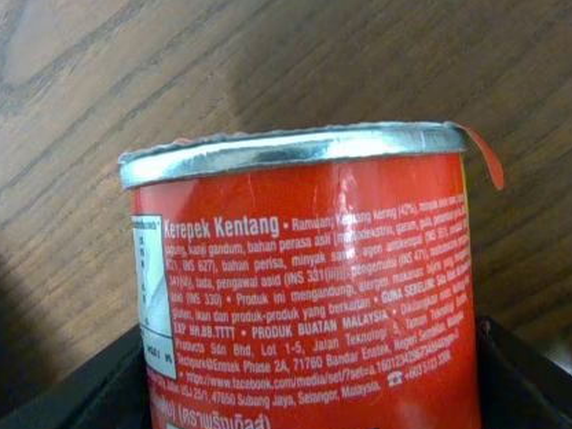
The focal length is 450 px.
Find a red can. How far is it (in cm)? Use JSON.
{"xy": [303, 224], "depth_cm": 6.3}
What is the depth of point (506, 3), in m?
0.109
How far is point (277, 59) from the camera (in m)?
0.132
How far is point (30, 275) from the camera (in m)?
0.173
